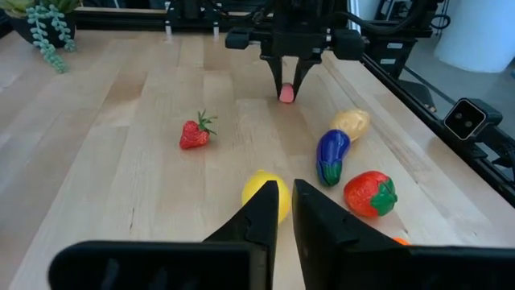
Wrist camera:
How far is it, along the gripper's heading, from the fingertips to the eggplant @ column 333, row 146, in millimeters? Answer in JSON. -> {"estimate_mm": 175}
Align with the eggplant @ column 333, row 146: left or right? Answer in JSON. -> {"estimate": "right"}
